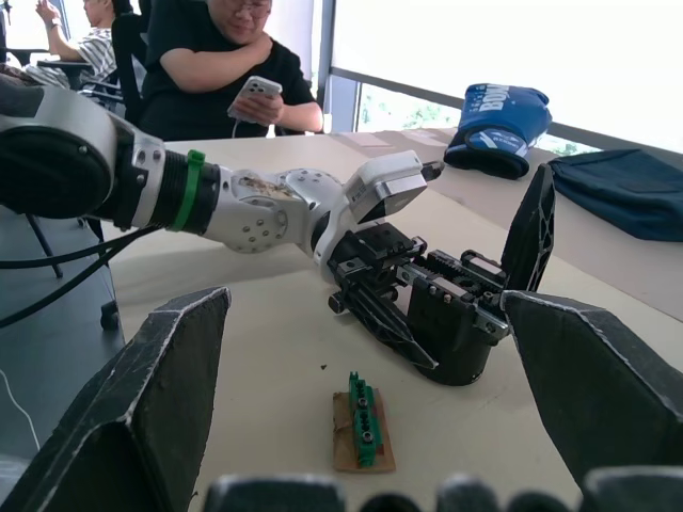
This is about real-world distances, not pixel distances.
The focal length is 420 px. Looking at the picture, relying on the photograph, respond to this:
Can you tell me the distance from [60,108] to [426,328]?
244 mm

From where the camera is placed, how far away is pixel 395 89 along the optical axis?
134.4 cm

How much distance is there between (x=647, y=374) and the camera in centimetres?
6.2

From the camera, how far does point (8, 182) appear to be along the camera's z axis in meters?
0.227

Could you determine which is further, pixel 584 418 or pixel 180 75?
pixel 180 75

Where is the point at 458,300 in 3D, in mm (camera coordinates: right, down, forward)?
(62, 25, 225)

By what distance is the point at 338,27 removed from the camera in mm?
1583

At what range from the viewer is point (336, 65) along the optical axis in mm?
1624

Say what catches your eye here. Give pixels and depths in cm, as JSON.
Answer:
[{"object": "person", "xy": [224, 65], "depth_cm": 110.4}]

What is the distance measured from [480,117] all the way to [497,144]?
0.112 meters

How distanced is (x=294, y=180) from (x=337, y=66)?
1443mm

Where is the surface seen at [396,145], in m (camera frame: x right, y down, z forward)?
(0.099, -0.199, 0.777)

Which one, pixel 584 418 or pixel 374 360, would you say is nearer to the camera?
pixel 584 418

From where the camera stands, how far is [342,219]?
27.7 cm

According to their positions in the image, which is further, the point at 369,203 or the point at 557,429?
the point at 369,203

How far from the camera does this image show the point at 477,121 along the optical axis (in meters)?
0.736

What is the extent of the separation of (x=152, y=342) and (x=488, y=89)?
842mm

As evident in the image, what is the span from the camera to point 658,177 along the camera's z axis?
1.934 feet
